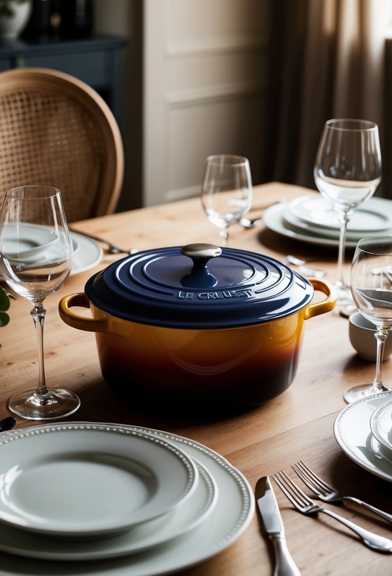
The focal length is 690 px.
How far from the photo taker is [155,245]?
1.37 metres

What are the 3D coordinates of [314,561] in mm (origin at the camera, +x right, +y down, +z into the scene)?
(99, 228, 578)

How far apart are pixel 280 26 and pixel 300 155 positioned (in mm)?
749

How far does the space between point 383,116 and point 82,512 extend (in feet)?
9.45

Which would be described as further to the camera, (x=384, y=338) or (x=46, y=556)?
(x=384, y=338)

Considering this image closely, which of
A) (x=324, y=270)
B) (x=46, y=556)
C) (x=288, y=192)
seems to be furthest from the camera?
(x=288, y=192)

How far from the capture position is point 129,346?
30.5 inches

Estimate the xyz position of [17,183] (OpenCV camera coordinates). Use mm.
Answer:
(-472, -276, 1836)

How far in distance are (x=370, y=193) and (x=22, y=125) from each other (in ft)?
3.26

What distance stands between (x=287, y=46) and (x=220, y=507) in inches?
130

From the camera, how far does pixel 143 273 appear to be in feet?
2.76

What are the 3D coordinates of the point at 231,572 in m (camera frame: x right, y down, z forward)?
(0.03, 0.23, 0.57)

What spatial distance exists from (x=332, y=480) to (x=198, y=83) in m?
3.00

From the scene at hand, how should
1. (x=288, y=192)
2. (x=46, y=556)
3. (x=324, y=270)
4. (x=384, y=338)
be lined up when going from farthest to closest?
(x=288, y=192), (x=324, y=270), (x=384, y=338), (x=46, y=556)

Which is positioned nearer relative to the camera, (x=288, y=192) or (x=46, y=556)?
(x=46, y=556)

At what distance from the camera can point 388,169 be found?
3.19 metres

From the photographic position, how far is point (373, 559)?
0.58 meters

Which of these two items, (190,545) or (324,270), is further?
(324,270)

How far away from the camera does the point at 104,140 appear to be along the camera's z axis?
183 cm

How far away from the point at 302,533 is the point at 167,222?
39.0 inches

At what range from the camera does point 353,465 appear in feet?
2.36

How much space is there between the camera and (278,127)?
12.4ft

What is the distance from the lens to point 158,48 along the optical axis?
3.23 meters
